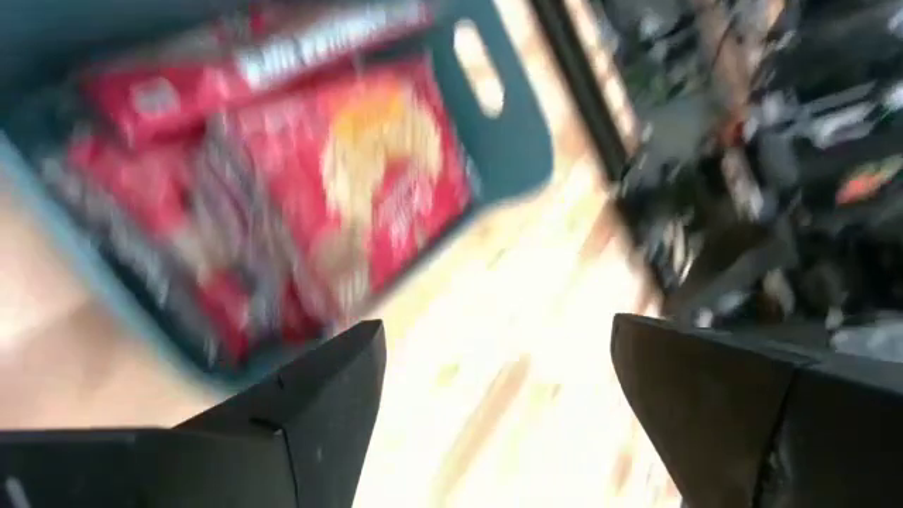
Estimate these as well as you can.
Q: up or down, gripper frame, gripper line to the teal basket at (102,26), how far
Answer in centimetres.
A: up: 8.3 centimeters
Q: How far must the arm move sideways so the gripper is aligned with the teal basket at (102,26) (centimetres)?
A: left: 16.4 centimeters
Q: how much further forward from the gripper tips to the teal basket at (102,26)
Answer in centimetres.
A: 12.2 centimeters
